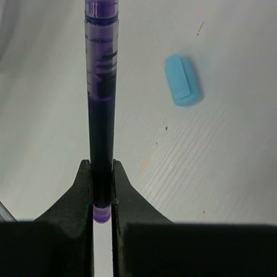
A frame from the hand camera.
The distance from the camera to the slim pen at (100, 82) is 9 centimetres.
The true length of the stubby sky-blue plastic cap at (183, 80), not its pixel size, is 5 centimetres.
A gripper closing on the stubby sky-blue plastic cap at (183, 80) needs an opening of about 3 centimetres.
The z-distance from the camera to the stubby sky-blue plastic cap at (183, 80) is 26 centimetres.
